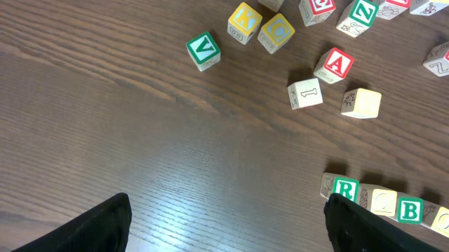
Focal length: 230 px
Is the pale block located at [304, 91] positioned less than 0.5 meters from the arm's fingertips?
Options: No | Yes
Yes
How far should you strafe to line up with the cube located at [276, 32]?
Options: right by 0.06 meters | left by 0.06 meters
right by 0.06 meters
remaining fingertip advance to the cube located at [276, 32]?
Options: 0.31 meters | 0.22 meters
0.22 meters
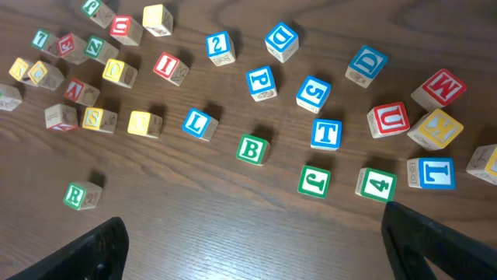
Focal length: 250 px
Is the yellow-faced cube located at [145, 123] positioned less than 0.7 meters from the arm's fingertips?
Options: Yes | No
Yes
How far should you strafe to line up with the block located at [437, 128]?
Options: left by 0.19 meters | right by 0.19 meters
right by 0.19 meters
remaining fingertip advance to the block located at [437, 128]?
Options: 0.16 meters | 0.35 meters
0.16 meters
